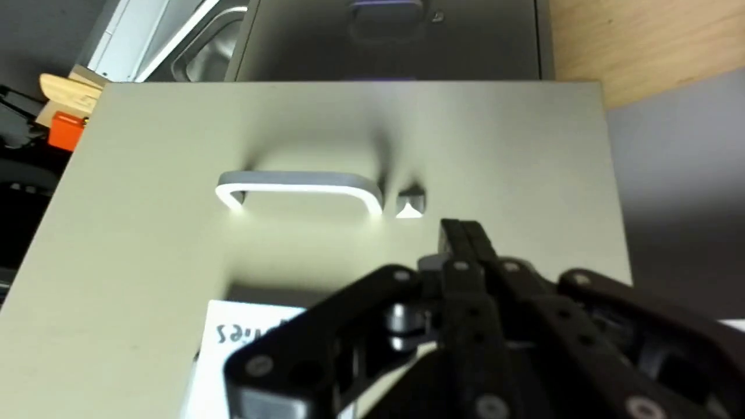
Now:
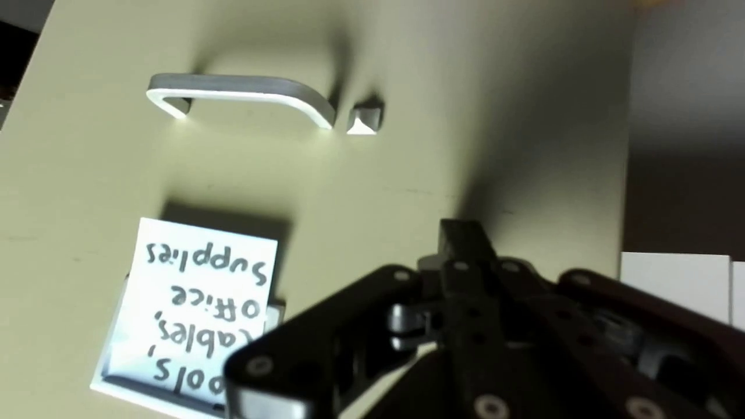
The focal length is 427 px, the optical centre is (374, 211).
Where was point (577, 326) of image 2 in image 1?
on the gripper
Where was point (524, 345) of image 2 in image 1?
on the gripper
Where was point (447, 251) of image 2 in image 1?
on the gripper
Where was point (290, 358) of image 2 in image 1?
on the gripper
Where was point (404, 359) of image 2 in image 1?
on the gripper
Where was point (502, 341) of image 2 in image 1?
on the gripper
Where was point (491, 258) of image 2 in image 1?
on the gripper
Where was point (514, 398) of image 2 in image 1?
on the gripper
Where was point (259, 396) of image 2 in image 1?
on the gripper
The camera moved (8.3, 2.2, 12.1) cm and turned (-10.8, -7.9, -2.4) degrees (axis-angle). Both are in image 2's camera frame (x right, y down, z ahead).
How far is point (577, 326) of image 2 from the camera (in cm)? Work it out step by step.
Match in image 1: it moves with the camera, so can't triangulate
Depth by eye ≈ 9.3 cm
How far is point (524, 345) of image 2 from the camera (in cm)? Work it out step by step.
Match in image 1: it moves with the camera, so can't triangulate
Depth by eye ≈ 9.8 cm
